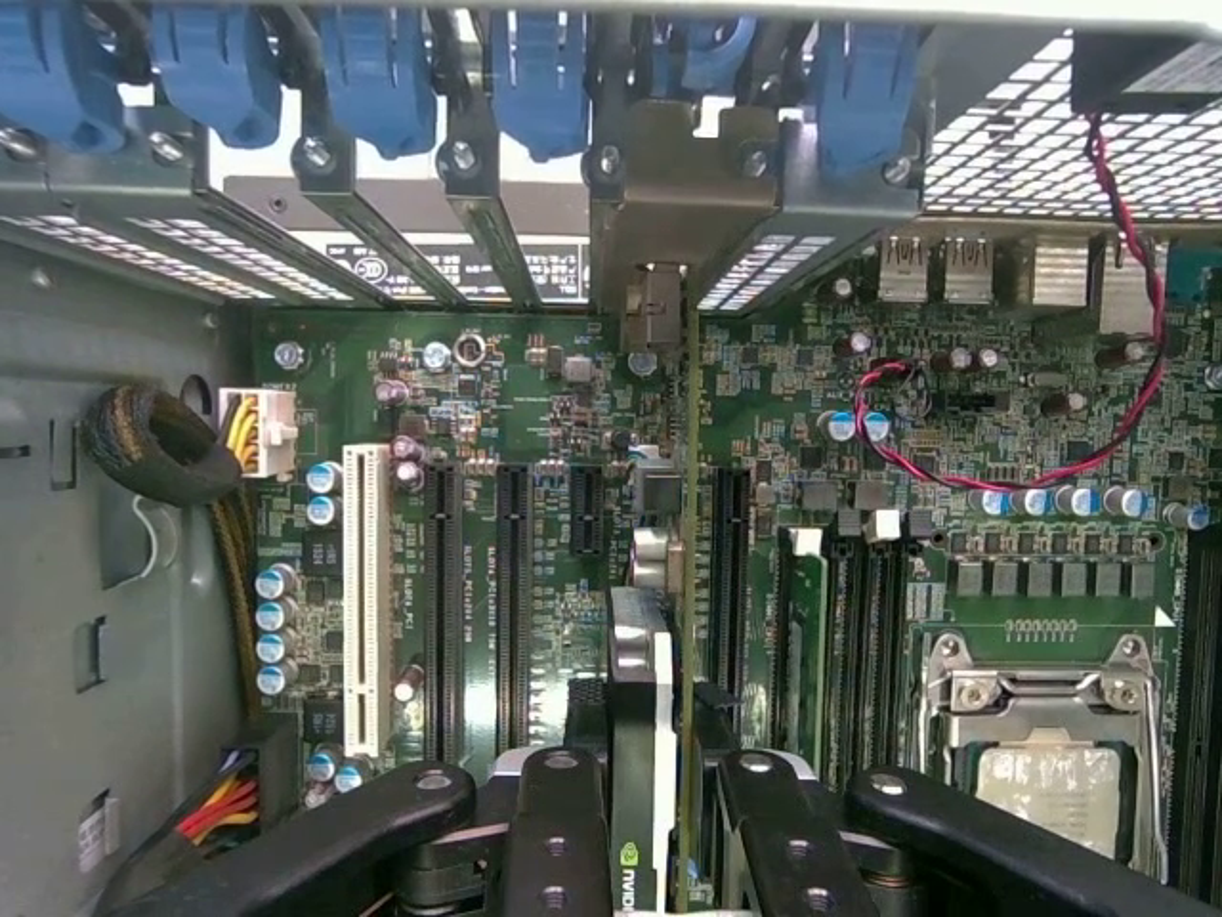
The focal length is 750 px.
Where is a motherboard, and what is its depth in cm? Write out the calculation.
Location: (978, 639)
Endpoints: (262, 563), (1186, 563)
Apparent size = 1186 - 262 = 924 px
Real size ≈ 27.2 cm
Distance from the camera = focal length * real size / apparent size = 750 * 27.2 / 924 = 22.1 cm
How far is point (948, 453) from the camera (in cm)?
21.9
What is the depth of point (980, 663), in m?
0.22
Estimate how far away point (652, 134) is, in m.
0.10
